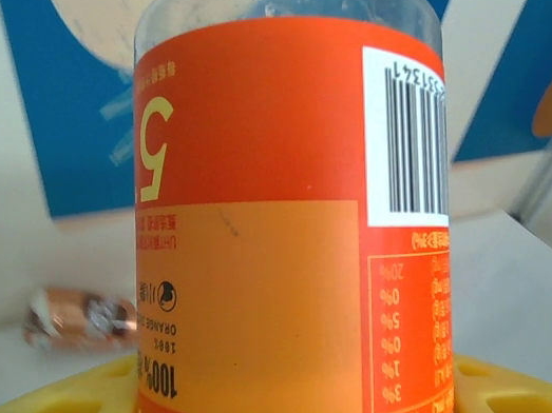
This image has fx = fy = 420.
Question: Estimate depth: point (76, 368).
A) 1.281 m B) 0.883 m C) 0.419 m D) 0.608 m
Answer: C

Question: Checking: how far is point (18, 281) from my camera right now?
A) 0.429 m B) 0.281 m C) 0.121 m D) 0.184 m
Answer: A

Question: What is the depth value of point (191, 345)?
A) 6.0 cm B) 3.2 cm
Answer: A

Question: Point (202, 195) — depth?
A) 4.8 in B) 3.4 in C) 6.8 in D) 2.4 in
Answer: D

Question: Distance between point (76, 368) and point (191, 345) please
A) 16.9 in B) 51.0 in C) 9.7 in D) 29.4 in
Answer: A

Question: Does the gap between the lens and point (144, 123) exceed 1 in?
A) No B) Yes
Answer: B

